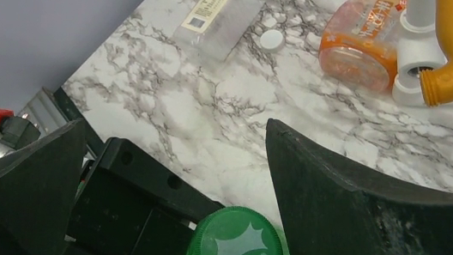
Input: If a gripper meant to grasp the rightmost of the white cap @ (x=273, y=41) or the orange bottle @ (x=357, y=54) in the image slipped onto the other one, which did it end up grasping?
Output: The white cap.
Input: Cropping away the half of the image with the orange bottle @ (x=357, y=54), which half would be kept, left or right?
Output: Left.
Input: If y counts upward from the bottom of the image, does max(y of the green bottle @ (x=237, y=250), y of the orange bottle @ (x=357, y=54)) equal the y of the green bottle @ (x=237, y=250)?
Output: No.
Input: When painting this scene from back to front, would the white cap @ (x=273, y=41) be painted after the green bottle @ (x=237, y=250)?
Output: No.
